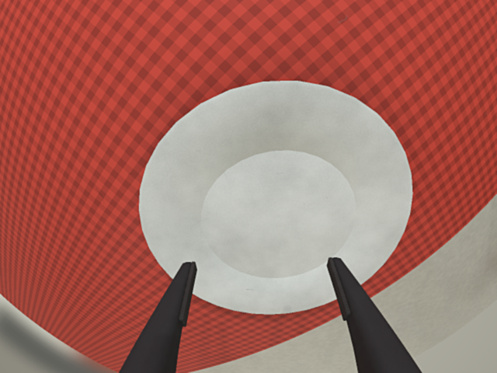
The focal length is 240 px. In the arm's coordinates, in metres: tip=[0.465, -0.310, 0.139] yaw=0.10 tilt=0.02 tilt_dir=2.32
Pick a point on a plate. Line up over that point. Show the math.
Plate: pixel (276, 195)
Where the gripper would land: (259, 205)
Gap right in the picture ≈ 0.013 m
Gap up in the picture ≈ 0.008 m
Picture right, in the arm's axes = (cos(yaw), sin(yaw)) = (cos(0.10), sin(0.10)) = (0.995, 0.100)
Picture up, in the arm's axes = (-sin(yaw), cos(yaw)) = (-0.100, 0.995)
Move = gap right × picture right + gap up × picture up = 0.013 × (0.995, 0.100) + 0.008 × (-0.100, 0.995) = (0.012, 0.009) m
Target = tip + move = (0.465, -0.310) + (0.012, 0.009) = (0.477, -0.301) m
Length of the move = √(0.012² + 0.009²) = 0.015 m
Lined up before the move (within 0.02 m)? 0.015 < 0.02, so yes
